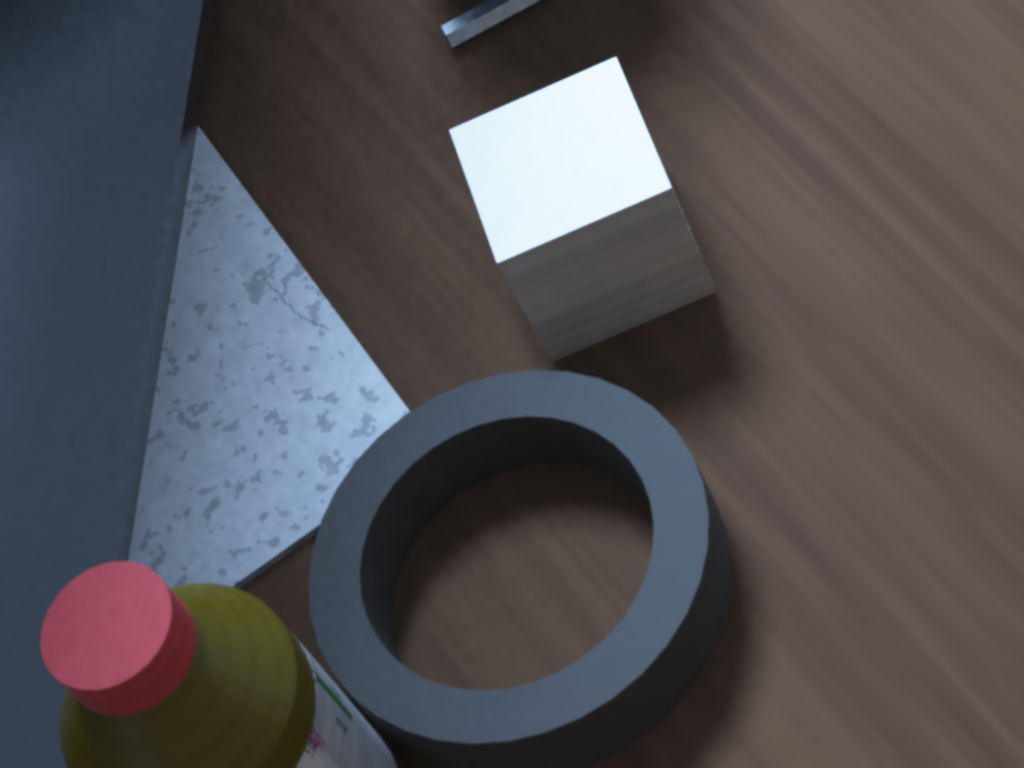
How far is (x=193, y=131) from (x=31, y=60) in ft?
0.212

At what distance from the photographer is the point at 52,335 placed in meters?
0.730

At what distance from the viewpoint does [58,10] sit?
800 millimetres

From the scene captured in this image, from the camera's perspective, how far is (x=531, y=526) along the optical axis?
0.661 metres

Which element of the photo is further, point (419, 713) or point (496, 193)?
point (496, 193)

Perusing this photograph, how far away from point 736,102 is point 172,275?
16.9cm

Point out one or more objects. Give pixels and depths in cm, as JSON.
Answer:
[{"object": "cube", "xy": [581, 210], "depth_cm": 64.9}]

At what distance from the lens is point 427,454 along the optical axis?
0.654m

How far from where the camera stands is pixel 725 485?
0.650m

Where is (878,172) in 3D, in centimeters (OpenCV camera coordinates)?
(9.8, -5.7, 68.6)

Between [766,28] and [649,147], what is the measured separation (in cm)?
9.0

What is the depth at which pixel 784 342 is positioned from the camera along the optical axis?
2.188ft

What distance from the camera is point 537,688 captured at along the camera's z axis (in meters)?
0.608

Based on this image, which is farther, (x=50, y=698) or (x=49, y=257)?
(x=49, y=257)

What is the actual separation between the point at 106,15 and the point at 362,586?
0.790 ft

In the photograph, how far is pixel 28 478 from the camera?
70.5cm

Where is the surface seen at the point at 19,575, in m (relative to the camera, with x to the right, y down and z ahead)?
(-0.132, 0.051, 0.689)

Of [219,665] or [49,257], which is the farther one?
[49,257]
